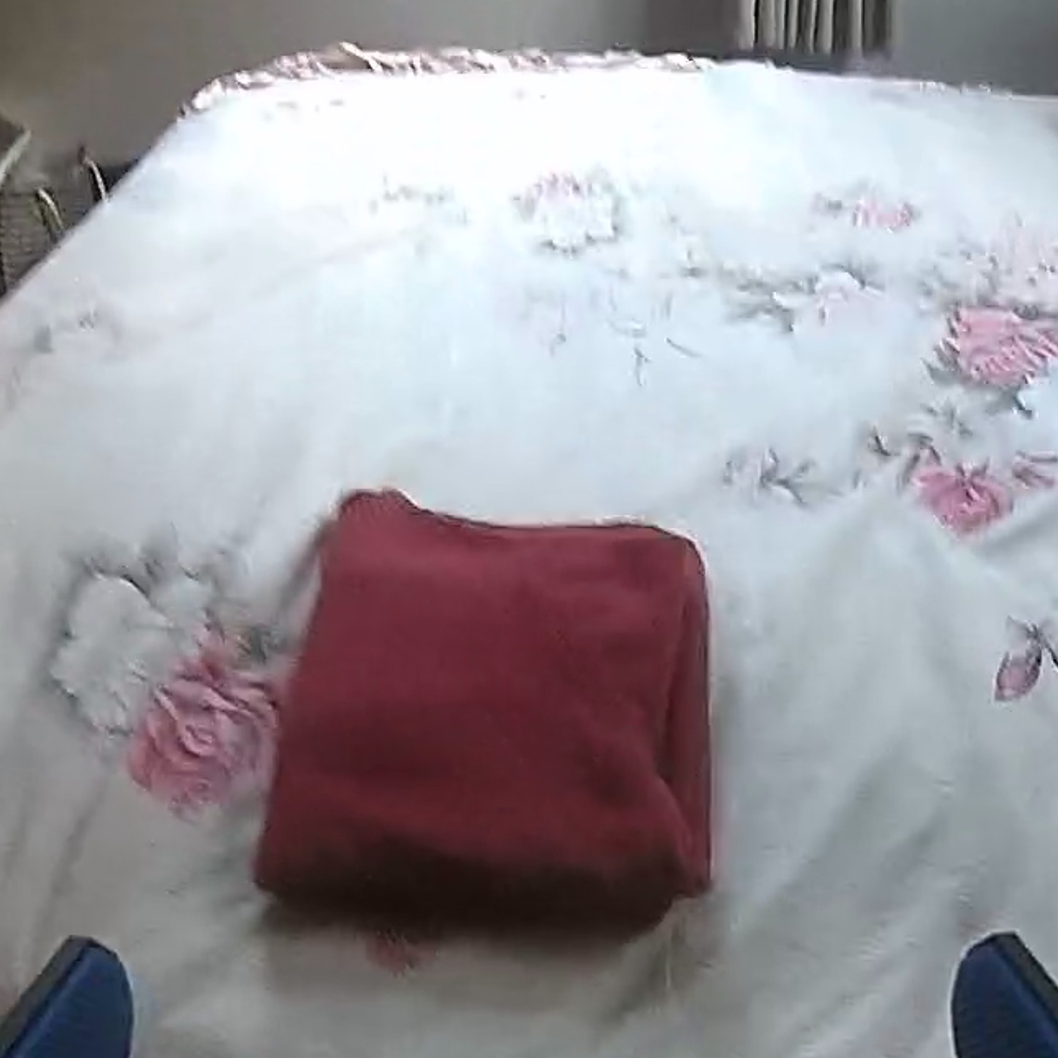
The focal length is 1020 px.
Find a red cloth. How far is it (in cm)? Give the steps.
Location: (499, 702)
Edge pixels: (285, 693), (707, 749)
Span in pixels = √((707 - 285)² + (749 - 693)²) = 426 px
Physical span ≈ 24.6 cm
Depth = focal length × physical span / span in pixels = 1020 × 24.6 / 426 = 58.9 cm
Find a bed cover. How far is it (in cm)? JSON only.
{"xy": [1053, 643], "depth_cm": 62.3}
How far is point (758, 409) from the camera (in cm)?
83.7
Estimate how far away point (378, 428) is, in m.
0.841
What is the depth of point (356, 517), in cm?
70.0
